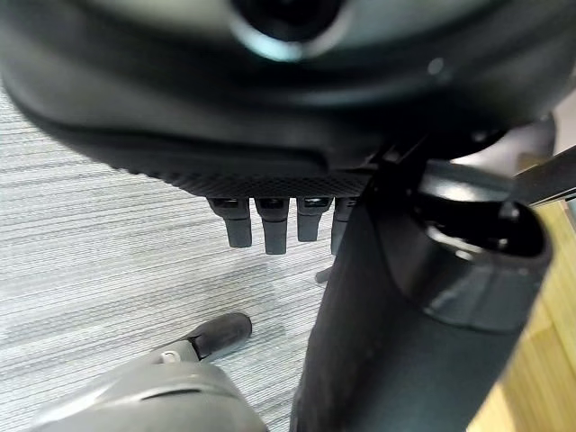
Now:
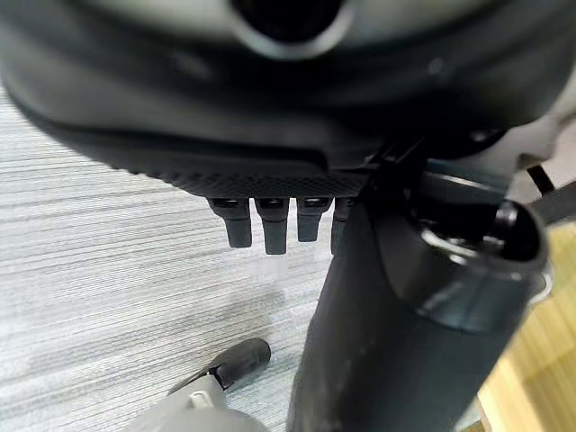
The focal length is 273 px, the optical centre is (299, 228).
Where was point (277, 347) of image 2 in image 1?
[258, 319]
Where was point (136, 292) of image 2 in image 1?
[111, 264]
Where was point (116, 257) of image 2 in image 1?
[90, 228]
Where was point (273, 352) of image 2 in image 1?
[253, 324]
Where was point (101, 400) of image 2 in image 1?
[81, 368]
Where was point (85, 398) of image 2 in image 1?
[65, 366]
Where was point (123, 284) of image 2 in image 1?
[99, 256]
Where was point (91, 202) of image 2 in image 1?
[61, 169]
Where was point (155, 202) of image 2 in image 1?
hidden
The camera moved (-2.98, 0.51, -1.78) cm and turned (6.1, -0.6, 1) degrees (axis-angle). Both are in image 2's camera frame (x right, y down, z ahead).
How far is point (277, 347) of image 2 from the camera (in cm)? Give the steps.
Match in image 1: (258, 319)
Lens distortion: small
Corrected for the turn = (258, 319) rotated by (-6.1, 0.6, -1) degrees = (261, 353)
Shift in x = 261 - 277 = -16 px
Pixels from centre = 261 - 299 = -38 px
Depth = (focal length * move right - pixels from centre * move ahead) / shift = (273 * (-2.98) - (-38) * (-1.78)) / (-16) = (-813.54 - 67.64) / (-16) = -881.18 / (-16) = 55.1 cm
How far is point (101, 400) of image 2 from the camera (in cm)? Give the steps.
Match in image 1: (81, 368)
Lens distortion: small
Corrected for the turn = (81, 368) rotated by (-6.1, 0.6, -1) degrees = (75, 410)
Shift in x = 75 - 101 = -26 px
Pixels from centre = 75 - 299 = -224 px
Depth = (focal length * move right - pixels from centre * move ahead) / shift = (273 * (-2.98) - (-224) * (-1.78)) / (-26) = (-813.54 - 398.72) / (-26) = -1212.26 / (-26) = 46.6 cm
